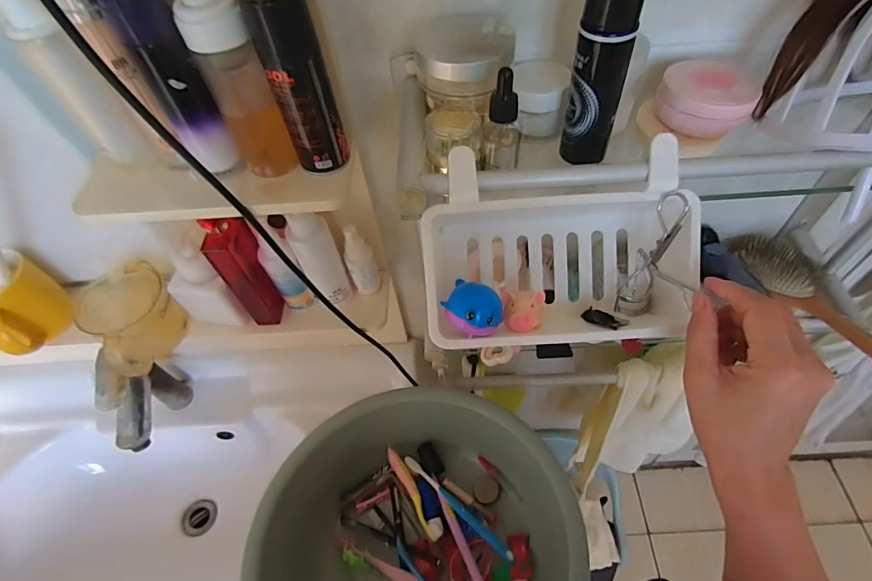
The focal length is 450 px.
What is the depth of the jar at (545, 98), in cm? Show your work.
Endpoints: (540, 58), (540, 138)
Physical size ~ 6.7 cm
Apparent size = 138 - 58 = 80 px
Distance from the camera = focal length * physical size / apparent size = 450 * 6.7 / 80 = 37.7 cm
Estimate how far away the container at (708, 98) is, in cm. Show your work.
Endpoints: (655, 98), (759, 98)
Physical size ~ 8.4 cm
Apparent size = 759 - 655 = 104 px
Distance from the camera = focal length * physical size / apparent size = 450 * 8.4 / 104 = 36.3 cm
